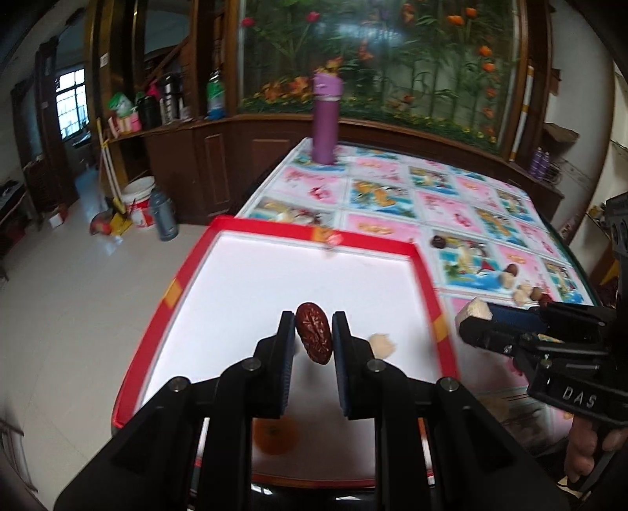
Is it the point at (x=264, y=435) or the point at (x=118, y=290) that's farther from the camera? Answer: Of the point at (x=264, y=435) and the point at (x=118, y=290), the camera is farther from the point at (x=118, y=290).
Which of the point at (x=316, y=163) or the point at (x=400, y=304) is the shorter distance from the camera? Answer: Of the point at (x=400, y=304) and the point at (x=316, y=163), the one nearer the lens is the point at (x=400, y=304).
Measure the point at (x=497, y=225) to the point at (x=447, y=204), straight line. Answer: Measured point to point, the point at (x=497, y=225) and the point at (x=447, y=204) are 132 millimetres apart.
